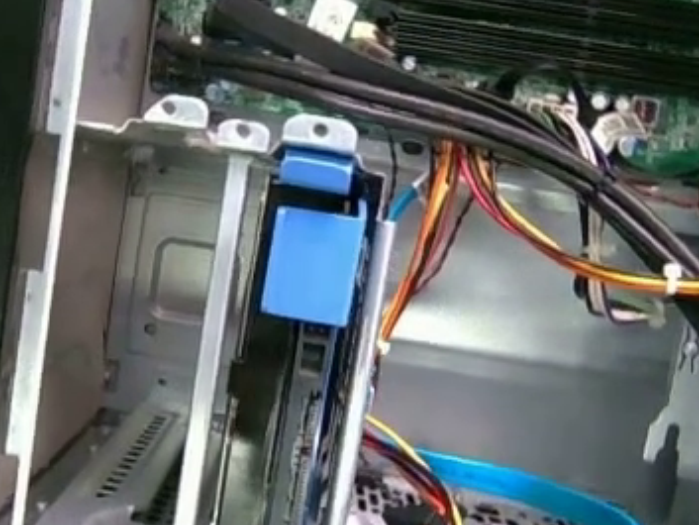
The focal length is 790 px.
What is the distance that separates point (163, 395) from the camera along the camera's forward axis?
34.2 centimetres

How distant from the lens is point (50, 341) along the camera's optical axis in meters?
0.250

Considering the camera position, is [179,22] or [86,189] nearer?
[86,189]

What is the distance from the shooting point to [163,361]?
34.1 centimetres

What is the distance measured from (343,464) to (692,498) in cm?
19.4

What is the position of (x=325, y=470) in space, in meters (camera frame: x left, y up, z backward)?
(0.006, -0.053, -0.201)

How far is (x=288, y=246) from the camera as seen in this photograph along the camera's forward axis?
0.185 m

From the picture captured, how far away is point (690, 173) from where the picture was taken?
1.074ft

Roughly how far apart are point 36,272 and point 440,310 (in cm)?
20.8

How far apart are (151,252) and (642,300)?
0.200m

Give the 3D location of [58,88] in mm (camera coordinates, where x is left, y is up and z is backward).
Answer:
(66, 39, -170)

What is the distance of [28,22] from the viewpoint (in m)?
0.163

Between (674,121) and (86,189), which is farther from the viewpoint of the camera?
(674,121)

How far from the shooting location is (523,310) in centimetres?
35.0

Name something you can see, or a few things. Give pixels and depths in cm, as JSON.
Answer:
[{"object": "disk", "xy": [311, 268], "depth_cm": 18.6}]

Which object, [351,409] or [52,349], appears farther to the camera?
[52,349]

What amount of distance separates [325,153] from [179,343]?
0.182m

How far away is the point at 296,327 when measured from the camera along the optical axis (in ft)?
0.633
